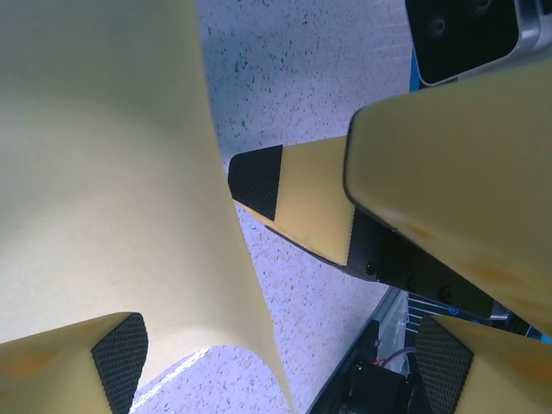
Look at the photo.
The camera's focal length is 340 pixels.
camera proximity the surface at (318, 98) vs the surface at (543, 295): surface at (543, 295)
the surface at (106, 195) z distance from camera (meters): 0.139
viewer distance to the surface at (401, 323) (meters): 0.668
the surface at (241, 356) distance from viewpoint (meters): 0.235
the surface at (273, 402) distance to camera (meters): 0.282
